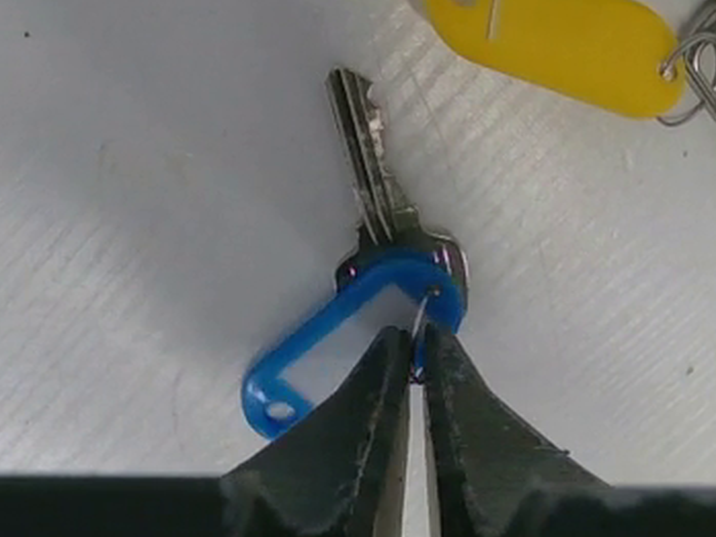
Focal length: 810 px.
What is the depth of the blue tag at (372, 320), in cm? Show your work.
True size ≈ 4.6 cm
Edge pixels: (242, 399), (449, 274)
Size in pixels = sqrt((449 - 242)^2 + (399 - 274)^2) = 242 px
Depth = focal length * true size / size in pixels = 810 * 4.6 / 242 = 15.4 cm
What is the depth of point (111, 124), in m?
0.129
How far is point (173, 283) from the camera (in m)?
0.142
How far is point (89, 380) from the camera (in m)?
0.145
